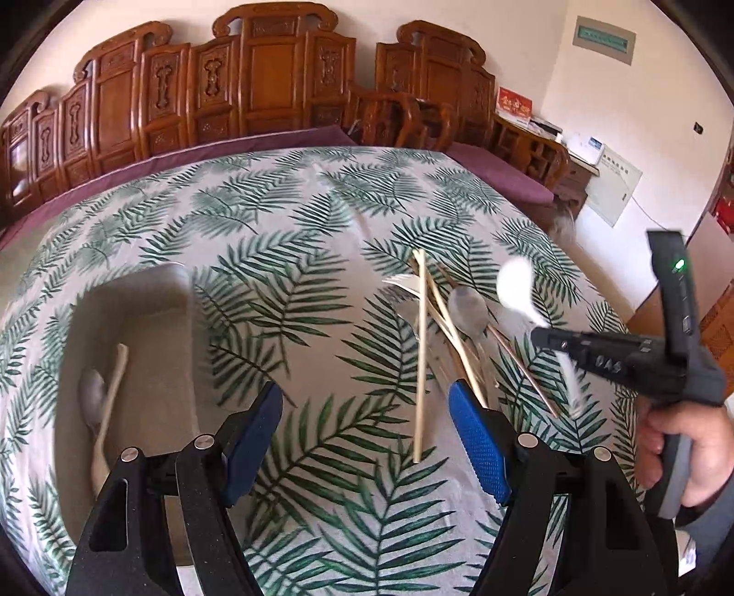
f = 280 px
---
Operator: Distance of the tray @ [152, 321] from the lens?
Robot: I'd say 20.0cm.
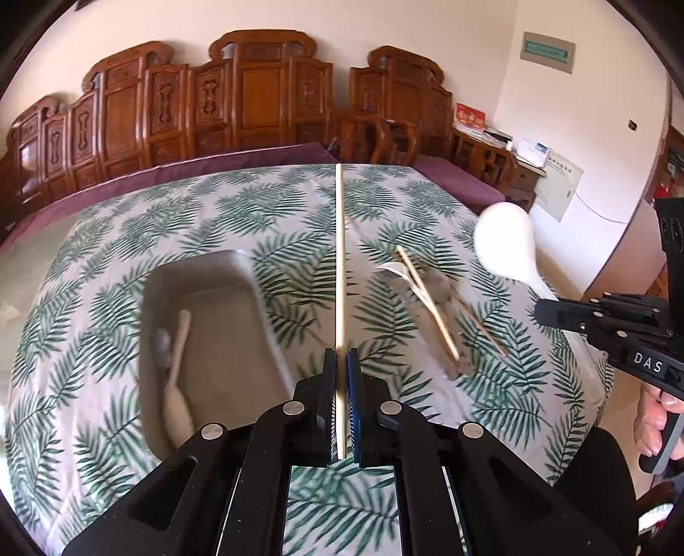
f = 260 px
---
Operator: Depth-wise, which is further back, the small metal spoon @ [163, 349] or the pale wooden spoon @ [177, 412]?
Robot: The more distant is the small metal spoon.
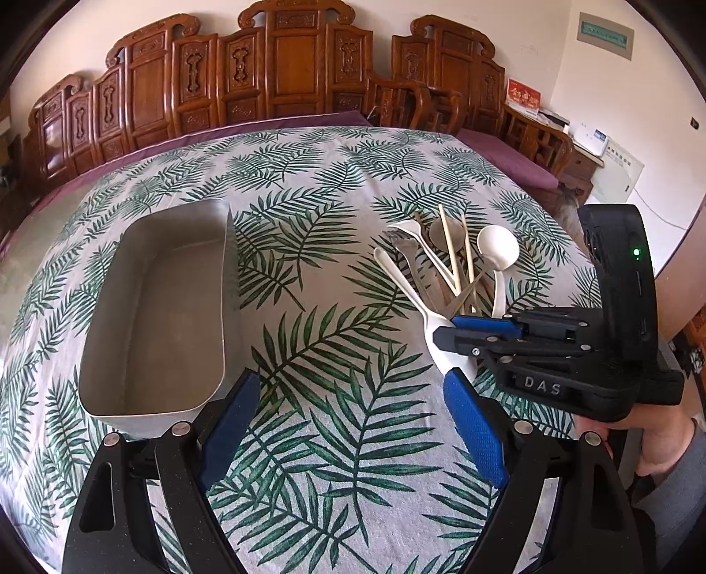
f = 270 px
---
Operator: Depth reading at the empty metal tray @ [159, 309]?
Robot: 20.8cm, roughly.
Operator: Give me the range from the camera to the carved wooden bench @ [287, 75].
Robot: About 85.9cm.
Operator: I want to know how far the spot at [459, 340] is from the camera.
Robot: The camera is 17.1cm from the spot at [459, 340].
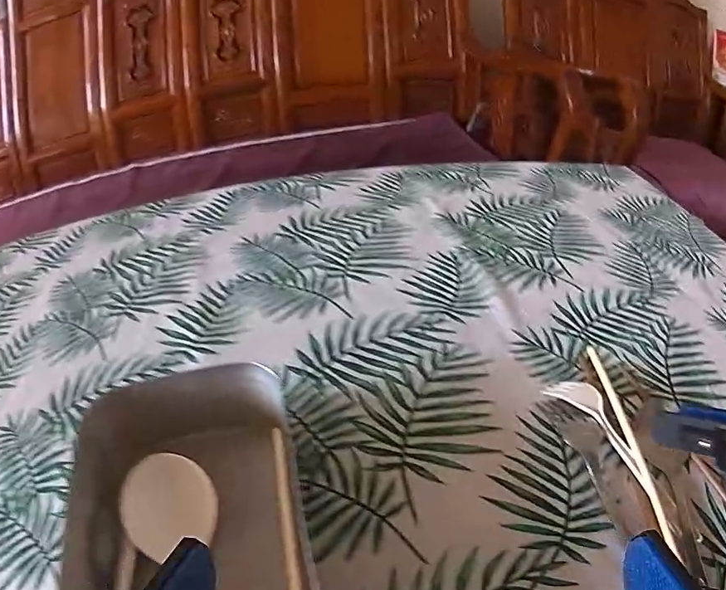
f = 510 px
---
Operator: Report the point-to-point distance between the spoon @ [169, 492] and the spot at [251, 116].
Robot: Best guess: 111.3cm.
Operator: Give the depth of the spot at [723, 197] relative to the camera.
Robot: Its depth is about 89.3cm.
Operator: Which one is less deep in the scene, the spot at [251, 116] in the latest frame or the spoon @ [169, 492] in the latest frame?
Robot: The spoon @ [169, 492] in the latest frame.
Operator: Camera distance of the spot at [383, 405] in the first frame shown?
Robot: 19.6cm, roughly.
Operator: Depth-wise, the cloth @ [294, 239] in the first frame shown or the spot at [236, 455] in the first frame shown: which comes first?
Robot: The spot at [236, 455] in the first frame shown, I think.
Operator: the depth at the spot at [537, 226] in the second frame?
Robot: It's about 145.0cm away.
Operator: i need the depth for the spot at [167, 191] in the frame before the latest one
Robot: Depth: 34.4cm.
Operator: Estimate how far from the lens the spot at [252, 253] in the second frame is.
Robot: Approximately 35.3cm.
